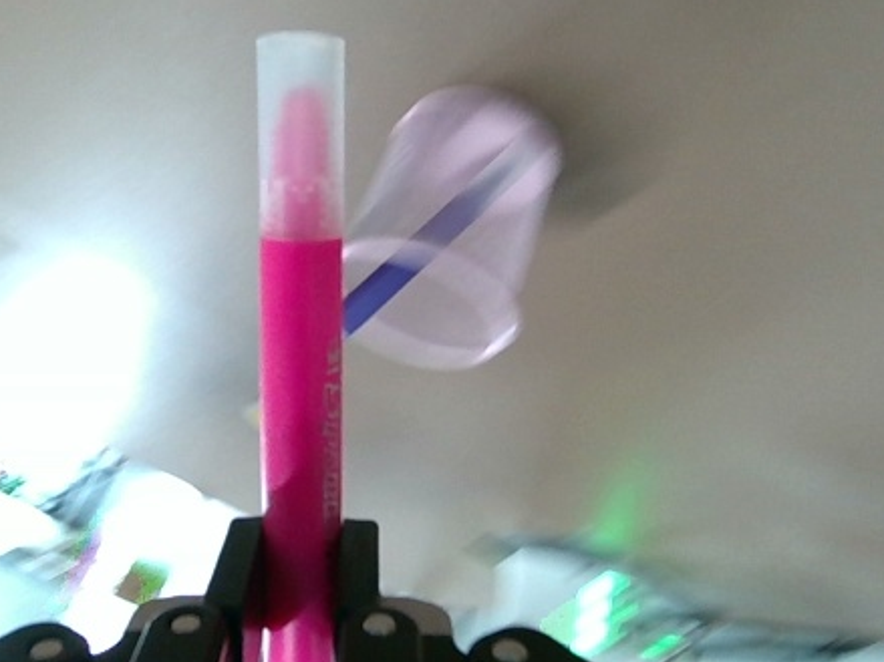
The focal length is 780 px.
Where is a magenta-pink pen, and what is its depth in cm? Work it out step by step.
Pixel: (299, 65)
Edge pixels: (260, 375), (341, 375)
Span in pixels = 341 − 260 = 81 px
Physical span ≈ 1.4 cm
Depth = focal length × physical span / span in pixels = 780 × 1.4 / 81 = 13.5 cm
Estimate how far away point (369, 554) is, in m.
0.141
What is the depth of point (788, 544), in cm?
64.3
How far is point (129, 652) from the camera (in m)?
0.117
